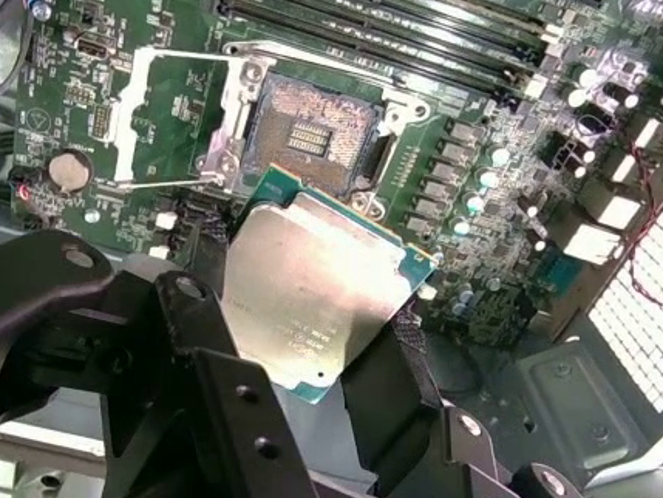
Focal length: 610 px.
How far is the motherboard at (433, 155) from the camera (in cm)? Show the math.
True size: about 31.9 cm
Edges: (16, 155), (659, 155)
Apparent size = 659 - 16 = 643 px
Distance = focal length * true size / apparent size = 610 * 31.9 / 643 = 30.3 cm
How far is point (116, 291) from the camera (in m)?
0.111
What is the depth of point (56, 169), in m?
0.312
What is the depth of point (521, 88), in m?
0.275
